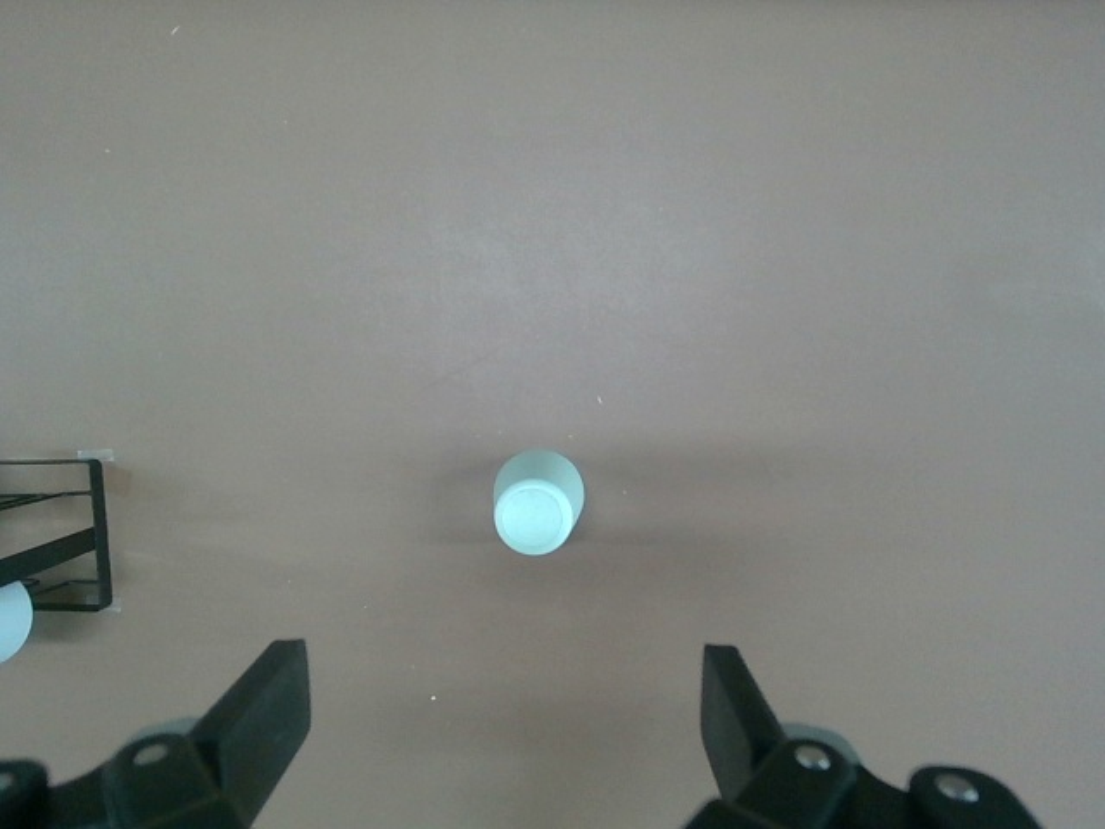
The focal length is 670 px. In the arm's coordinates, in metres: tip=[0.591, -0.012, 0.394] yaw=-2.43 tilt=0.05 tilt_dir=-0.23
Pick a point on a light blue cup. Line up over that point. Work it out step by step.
Light blue cup: pixel (539, 484)
Going straight down, the gripper lands at: (554, 456)
Error right in the image ≈ -0.009 m
Error up in the image ≈ -0.011 m
Image right, in the arm's axes = (cos(yaw), sin(yaw)) = (cos(-2.43), sin(-2.43)) = (-0.757, -0.653)
Image up, in the arm's axes = (-sin(yaw), cos(yaw)) = (0.653, -0.757)
Move = error right × image right + error up × image up = -0.009 × (-0.757, -0.653) + (-0.011) × (0.653, -0.757) = (0.000, 0.014) m
Target = tip + move = (0.591, -0.012) + (0.000, 0.014) = (0.591, 0.002) m
Length of the move = √(0.000² + 0.014²) = 0.014 m
Lined up before moving (within 0.02 m)? 0.014 < 0.02, so yes
